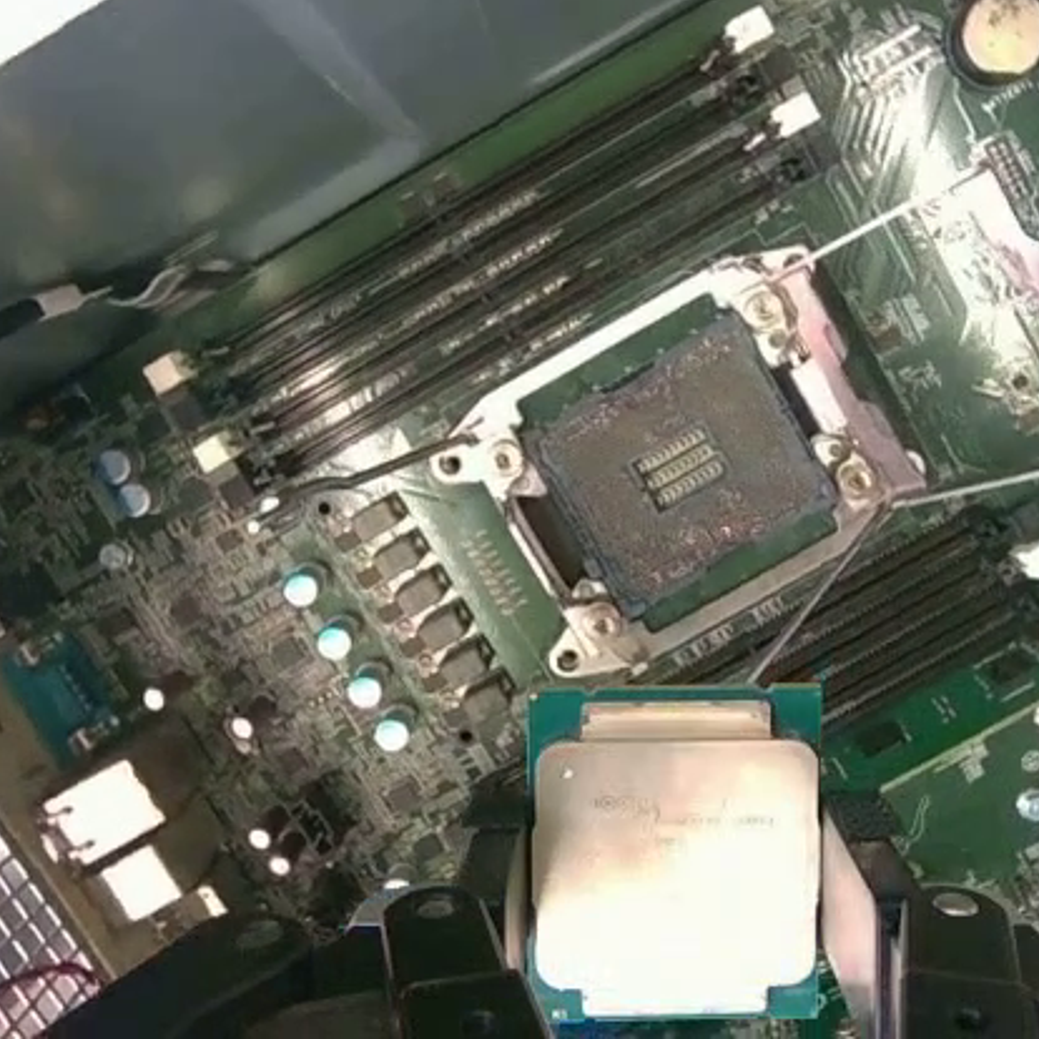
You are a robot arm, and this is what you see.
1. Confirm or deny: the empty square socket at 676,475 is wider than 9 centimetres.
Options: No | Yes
No
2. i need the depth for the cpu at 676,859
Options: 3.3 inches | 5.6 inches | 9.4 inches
5.6 inches
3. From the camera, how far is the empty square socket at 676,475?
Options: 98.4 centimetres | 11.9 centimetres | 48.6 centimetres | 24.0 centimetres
24.0 centimetres
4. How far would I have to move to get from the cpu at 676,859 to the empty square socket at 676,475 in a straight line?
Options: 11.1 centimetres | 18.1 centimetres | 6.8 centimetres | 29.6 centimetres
11.1 centimetres
